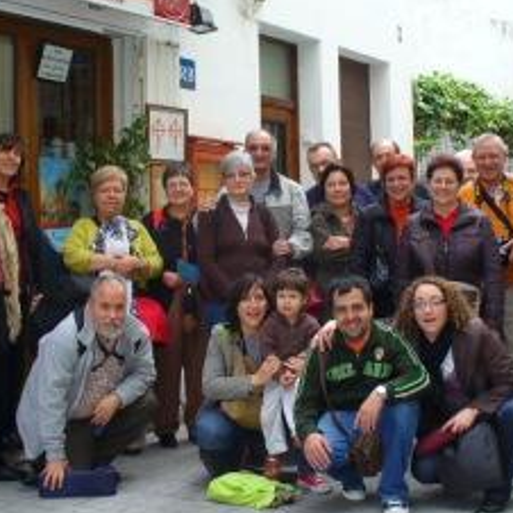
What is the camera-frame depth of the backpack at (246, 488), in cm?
476.0
